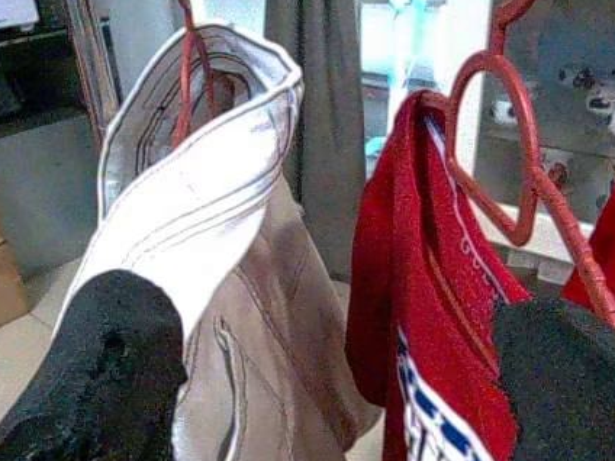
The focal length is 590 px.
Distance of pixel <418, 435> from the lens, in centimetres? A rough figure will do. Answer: around 30 cm
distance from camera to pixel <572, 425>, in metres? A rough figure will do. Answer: around 0.08 m
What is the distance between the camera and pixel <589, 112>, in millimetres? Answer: around 844 mm
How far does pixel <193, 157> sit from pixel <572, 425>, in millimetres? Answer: around 174 mm
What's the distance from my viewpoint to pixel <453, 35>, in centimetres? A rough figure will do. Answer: around 85 cm
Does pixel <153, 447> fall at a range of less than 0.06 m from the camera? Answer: no
